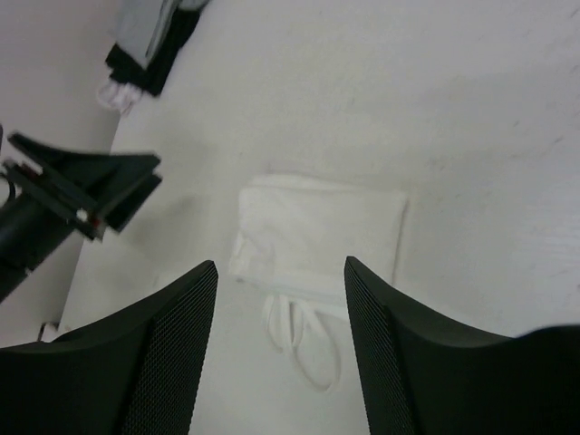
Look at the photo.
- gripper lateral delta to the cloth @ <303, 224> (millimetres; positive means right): 16
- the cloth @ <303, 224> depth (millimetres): 328
